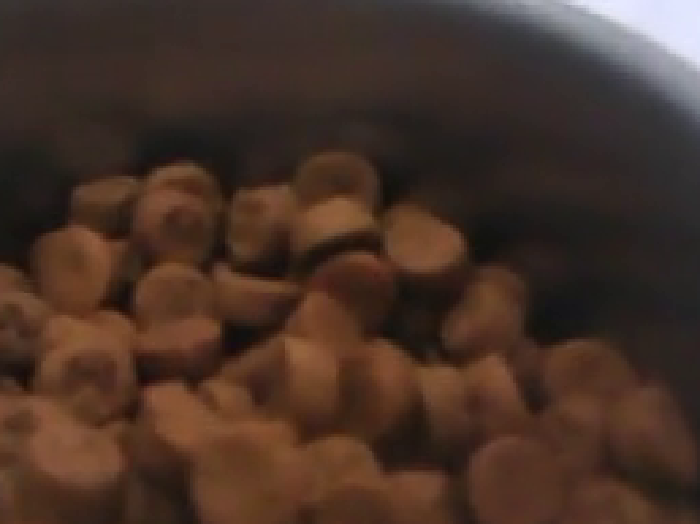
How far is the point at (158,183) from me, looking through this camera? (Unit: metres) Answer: 0.140 metres.
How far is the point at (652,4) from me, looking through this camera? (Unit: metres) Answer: 0.288 metres.
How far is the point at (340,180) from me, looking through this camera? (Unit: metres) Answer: 0.142 metres.
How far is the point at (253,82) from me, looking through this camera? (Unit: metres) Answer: 0.143 metres.
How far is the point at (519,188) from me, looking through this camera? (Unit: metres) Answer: 0.137 metres.
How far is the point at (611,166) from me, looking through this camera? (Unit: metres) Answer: 0.129 metres.
